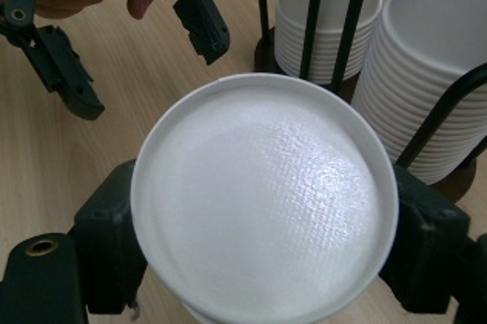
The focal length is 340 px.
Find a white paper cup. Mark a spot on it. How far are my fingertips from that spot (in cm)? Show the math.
Where the fingertips would meet: at (253, 181), depth ≈ 11.2 cm
White paper cup: at (264, 209), depth ≈ 7.5 cm
Ahead = object depth − fingertip depth = 7.5 − 11.2 = -3.7 cm
Right of the fingertips ≈ -0.1 cm
Down from the fingertips ≈ 0.4 cm
Distance = √(ahead² + right² + down²) = √((-3.7)² + (-0.1)² + 0.4²) = 3.7 cm
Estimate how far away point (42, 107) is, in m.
0.303
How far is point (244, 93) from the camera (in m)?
0.082
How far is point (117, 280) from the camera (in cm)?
7.0
